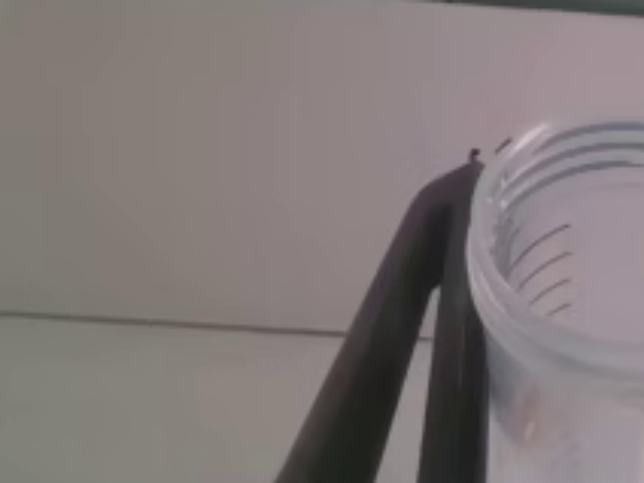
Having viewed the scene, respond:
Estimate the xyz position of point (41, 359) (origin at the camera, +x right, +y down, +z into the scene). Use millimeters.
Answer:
(-321, 141, 1261)

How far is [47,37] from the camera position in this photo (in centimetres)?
121.8

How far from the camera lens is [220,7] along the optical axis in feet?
3.859

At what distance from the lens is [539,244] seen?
125 millimetres

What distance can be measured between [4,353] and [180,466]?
26.7 centimetres

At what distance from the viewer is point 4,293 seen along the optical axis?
4.230ft

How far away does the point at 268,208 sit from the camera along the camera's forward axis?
3.985ft

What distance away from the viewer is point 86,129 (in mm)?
1231

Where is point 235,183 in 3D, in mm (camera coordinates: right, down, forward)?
(-94, -68, 1214)

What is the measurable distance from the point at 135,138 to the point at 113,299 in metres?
0.199

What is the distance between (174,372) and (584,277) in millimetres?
1127

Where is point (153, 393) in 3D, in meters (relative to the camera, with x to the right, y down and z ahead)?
(-0.187, 0.178, 1.218)

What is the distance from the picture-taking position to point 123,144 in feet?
4.027

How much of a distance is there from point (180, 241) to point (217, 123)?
0.151 metres

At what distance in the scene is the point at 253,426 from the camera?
3.871 ft

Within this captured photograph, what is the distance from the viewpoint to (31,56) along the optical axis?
1224 millimetres
